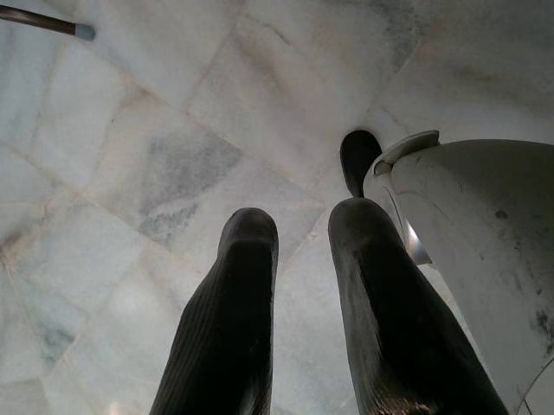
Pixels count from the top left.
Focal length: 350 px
camera to the spot at pixel column 16, row 237 distance pls
No need to be exact.
75 cm.
How far does the camera sit from the spot at pixel column 225, row 119? No need to be exact.
64 cm.
How far off is the spot at pixel column 225, row 119 from the spot at pixel column 199, row 134? No need to be exact.
6 cm.
